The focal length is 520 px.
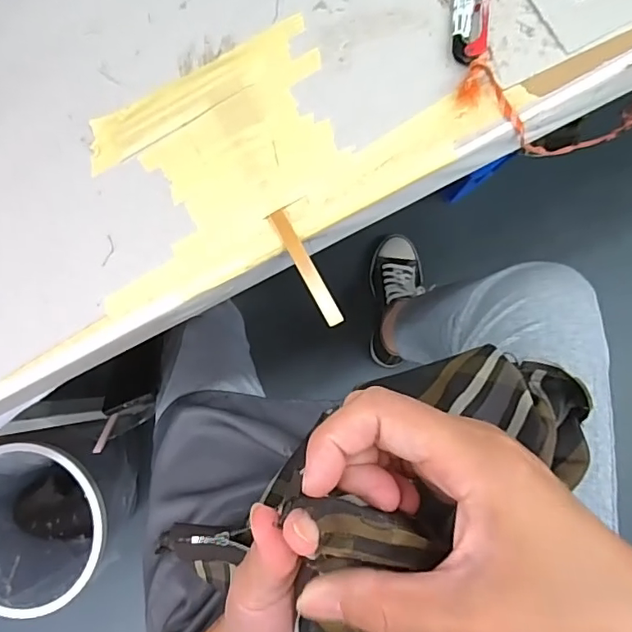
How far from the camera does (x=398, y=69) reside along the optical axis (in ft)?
1.108

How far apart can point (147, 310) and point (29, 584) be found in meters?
0.751

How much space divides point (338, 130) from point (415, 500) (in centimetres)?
22.6

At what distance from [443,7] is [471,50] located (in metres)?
0.038

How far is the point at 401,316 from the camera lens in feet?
2.855

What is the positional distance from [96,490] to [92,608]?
0.979 m

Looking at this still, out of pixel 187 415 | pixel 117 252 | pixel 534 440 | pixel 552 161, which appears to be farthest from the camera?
pixel 552 161

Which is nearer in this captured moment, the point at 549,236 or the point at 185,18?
the point at 185,18

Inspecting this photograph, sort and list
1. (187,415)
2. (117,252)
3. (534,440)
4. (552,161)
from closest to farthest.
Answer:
1. (534,440)
2. (117,252)
3. (187,415)
4. (552,161)

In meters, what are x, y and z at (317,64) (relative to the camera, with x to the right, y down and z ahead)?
(-0.001, -0.160, 0.338)

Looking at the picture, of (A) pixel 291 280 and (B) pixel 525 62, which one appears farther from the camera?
(A) pixel 291 280

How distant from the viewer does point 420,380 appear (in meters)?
0.314

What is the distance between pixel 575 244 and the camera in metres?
1.094

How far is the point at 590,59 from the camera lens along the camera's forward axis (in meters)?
0.337

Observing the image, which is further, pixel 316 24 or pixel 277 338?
pixel 277 338

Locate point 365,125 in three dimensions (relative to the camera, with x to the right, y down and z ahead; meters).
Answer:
(0.028, -0.118, 0.333)

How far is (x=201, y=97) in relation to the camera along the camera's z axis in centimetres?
33.6

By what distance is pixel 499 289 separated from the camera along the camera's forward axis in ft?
1.995

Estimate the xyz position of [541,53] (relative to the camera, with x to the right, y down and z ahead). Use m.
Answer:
(0.132, -0.157, 0.336)

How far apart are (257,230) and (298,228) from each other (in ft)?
0.084

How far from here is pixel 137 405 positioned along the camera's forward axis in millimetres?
602

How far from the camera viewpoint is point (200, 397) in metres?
0.562

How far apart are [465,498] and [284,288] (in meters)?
0.886
